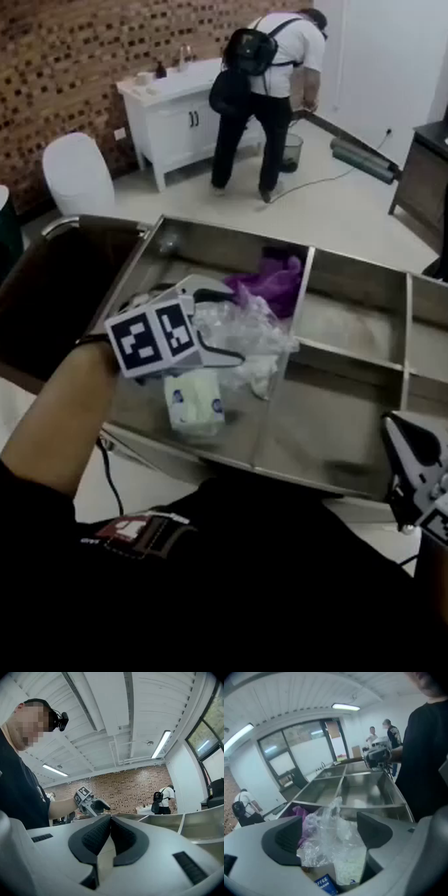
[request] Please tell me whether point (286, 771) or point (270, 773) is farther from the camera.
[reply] point (286, 771)
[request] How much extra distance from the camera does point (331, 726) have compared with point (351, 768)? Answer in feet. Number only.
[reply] 5.3
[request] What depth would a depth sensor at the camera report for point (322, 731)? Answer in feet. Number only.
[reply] 7.0
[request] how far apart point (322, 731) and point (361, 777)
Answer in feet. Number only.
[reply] 9.1
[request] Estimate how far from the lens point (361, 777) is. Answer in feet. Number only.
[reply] 1.1
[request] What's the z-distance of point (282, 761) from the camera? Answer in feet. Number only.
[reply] 5.7
